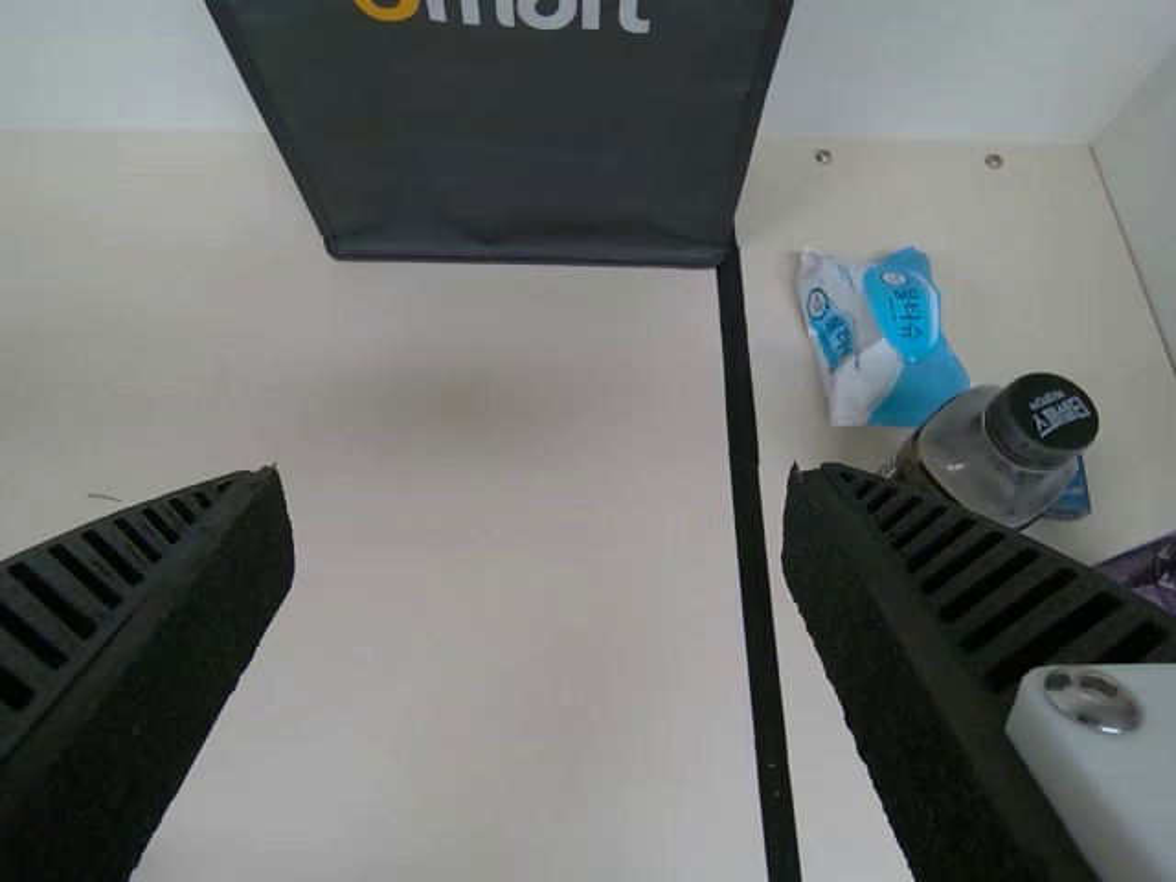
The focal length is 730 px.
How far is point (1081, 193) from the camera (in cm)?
57.7
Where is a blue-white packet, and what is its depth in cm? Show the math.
Location: (888, 362)
Opposite edges: (814, 350), (939, 318)
Span in the image = sqrt((939 - 814)^2 + (350 - 318)^2) = 129 px
Actual span: about 7.9 cm
Distance from the camera = focal length * actual span / span in the image = 730 * 7.9 / 129 = 44.7 cm
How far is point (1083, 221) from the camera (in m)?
0.565
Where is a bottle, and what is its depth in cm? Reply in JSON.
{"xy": [998, 451], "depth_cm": 31.8}
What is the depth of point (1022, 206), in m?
0.569
